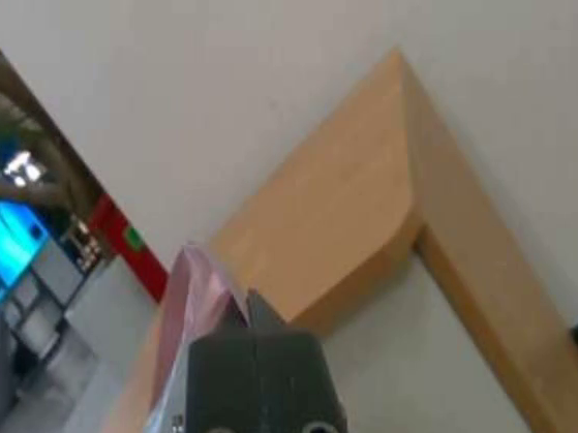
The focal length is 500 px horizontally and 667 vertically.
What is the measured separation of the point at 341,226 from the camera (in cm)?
39.6

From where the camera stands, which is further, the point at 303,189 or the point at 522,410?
the point at 303,189

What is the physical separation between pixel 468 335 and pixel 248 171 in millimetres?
419

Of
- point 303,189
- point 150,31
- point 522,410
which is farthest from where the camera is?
point 150,31

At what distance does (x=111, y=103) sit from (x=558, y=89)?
22.34 inches

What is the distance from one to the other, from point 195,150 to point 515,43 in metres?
0.404

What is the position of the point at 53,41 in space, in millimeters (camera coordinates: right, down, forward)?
(-332, -187, 687)

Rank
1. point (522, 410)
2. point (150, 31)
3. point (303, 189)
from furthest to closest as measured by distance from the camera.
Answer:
1. point (150, 31)
2. point (303, 189)
3. point (522, 410)

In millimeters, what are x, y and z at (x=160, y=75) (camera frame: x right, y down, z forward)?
(-176, -145, 688)

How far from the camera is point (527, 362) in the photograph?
39.8cm

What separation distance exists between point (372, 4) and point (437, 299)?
364mm

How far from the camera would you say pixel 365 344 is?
0.373m

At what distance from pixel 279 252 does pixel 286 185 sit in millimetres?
140

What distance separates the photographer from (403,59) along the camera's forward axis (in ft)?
1.977

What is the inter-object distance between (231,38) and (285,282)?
33.8 centimetres

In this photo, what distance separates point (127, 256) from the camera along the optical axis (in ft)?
3.228

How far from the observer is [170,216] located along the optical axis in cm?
76.3

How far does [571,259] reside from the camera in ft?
2.372

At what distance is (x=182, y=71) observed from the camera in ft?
2.239

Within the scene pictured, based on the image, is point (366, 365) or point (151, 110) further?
point (151, 110)

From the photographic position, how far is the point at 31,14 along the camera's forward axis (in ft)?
2.219

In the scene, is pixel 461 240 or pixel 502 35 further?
pixel 502 35

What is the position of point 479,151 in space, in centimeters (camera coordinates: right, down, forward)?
(23.3, -5.9, 68.0)
